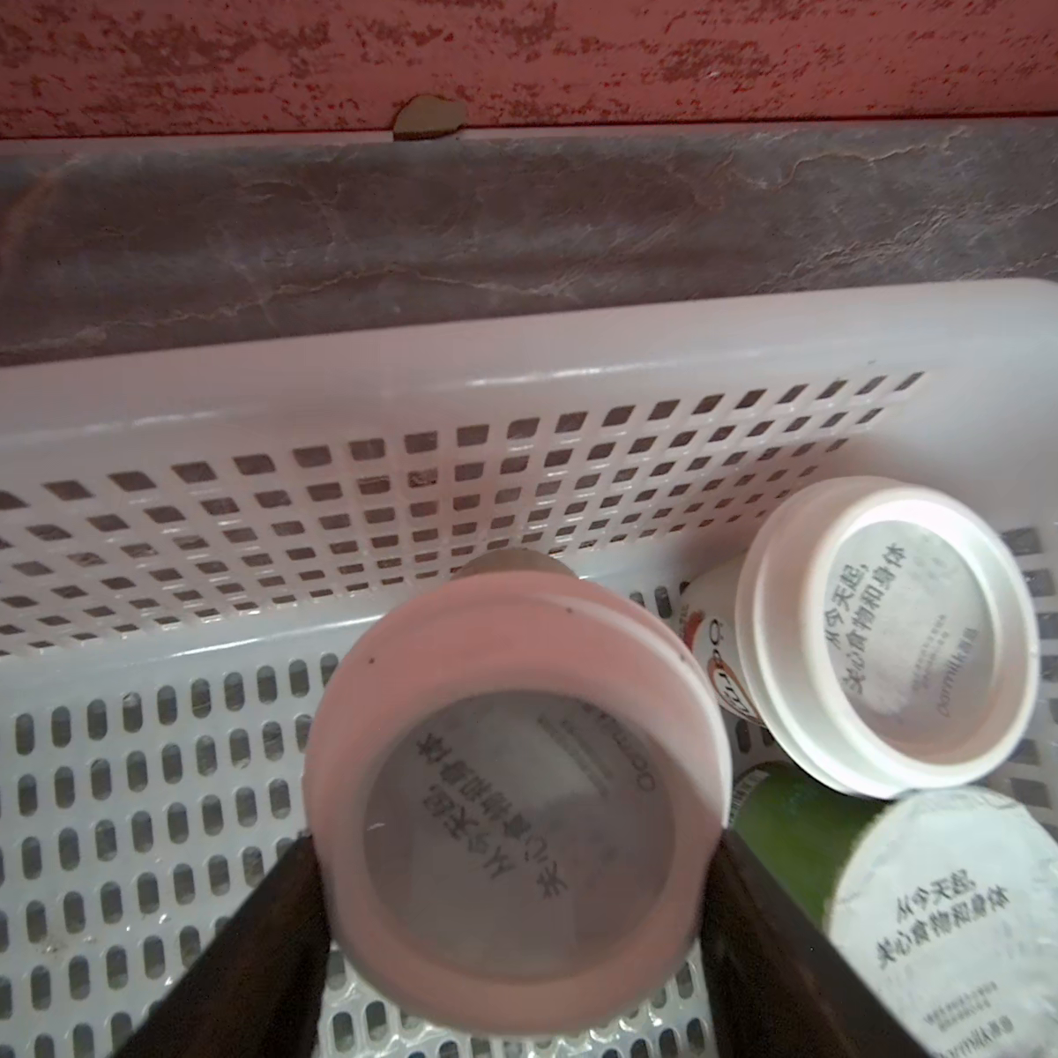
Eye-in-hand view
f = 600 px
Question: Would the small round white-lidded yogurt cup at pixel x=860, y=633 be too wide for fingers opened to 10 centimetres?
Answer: No.

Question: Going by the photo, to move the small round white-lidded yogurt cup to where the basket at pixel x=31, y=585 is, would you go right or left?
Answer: left

